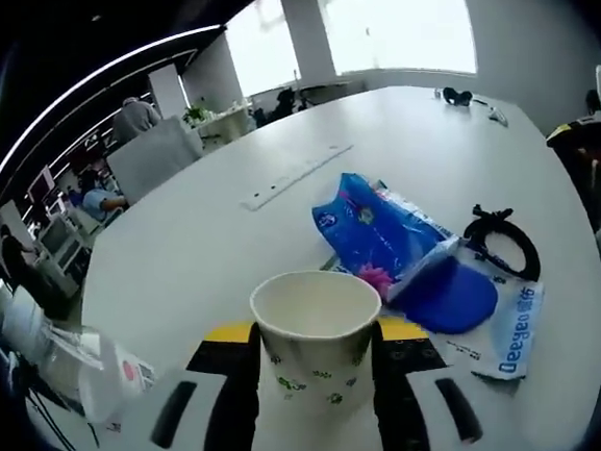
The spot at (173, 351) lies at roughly 0.186 m from the camera.
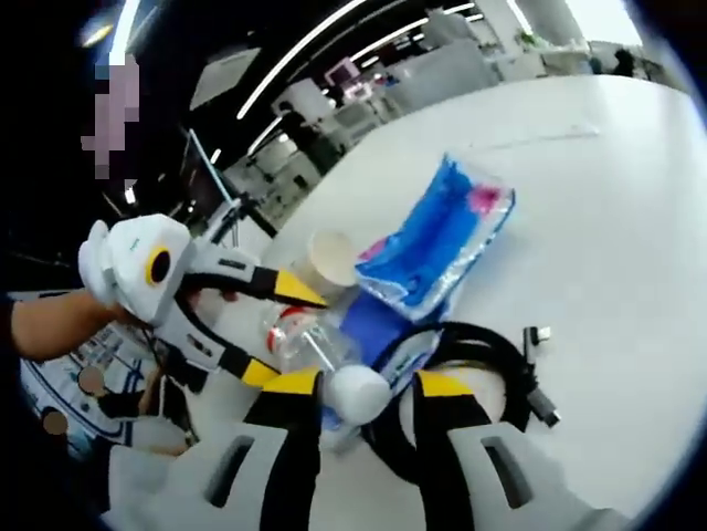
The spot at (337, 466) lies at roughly 0.129 m from the camera.
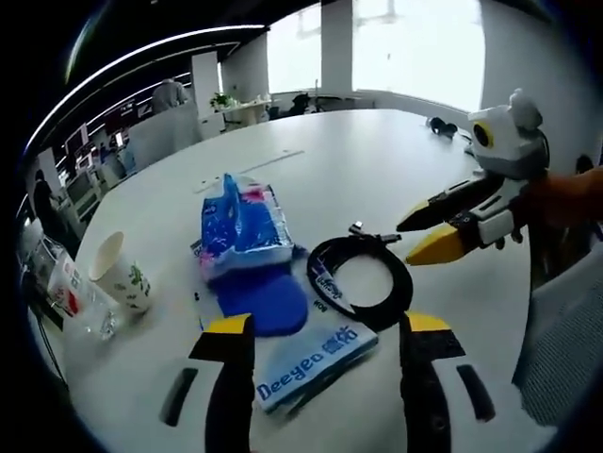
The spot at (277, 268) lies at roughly 0.195 m from the camera.
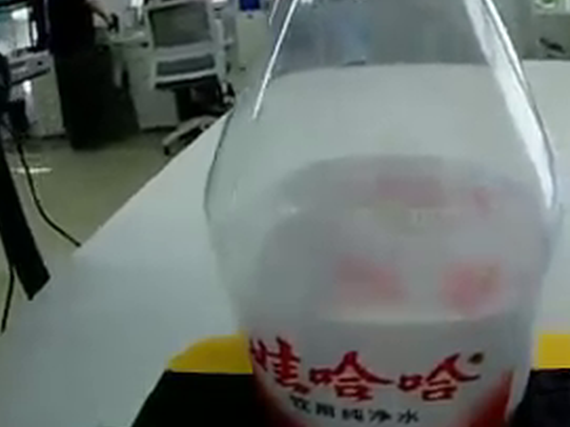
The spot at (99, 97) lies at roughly 3.139 m from the camera.
